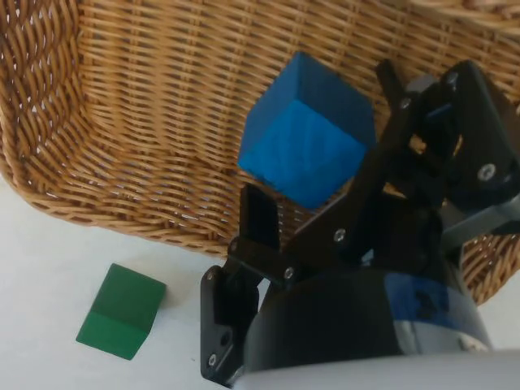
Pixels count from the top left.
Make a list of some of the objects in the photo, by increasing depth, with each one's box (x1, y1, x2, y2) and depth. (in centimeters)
- brown wicker basket: [0, 0, 520, 302]; 29.6 cm
- green block: [76, 264, 166, 360]; 38.7 cm

